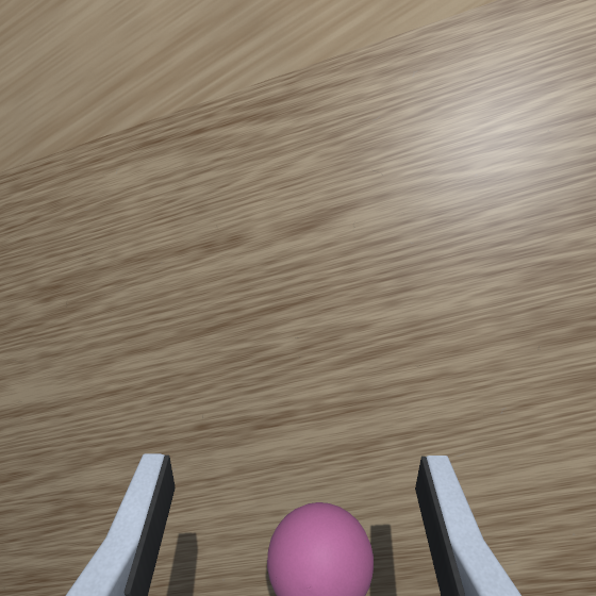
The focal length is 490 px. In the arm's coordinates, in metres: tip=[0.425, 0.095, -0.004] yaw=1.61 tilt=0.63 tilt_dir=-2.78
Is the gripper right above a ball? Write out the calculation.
Ball: at (319, 553)
Spot straight below the gripper: (340, 414)
Error right in the image ≈ -0.002 m
Error up in the image ≈ -0.044 m
Image right, in the arm's axes = (cos(yaw), sin(yaw)) = (cos(1.61), sin(1.61)) = (-0.039, 0.999)
Image up, in the arm's axes = (-sin(yaw), cos(yaw)) = (-0.999, -0.039)
Move = error right × image right + error up × image up = -0.002 × (-0.039, 0.999) + (-0.044) × (-0.999, -0.039) = (0.044, 0.000) m
Goal = tip + move = (0.425, 0.095) + (0.044, 0.000) = (0.469, 0.095) m
Distance to move = √(0.044² + 0.000²) = 0.044 m
Lined up (within 0.02 m)? 0.044 ≥ 0.02, so no
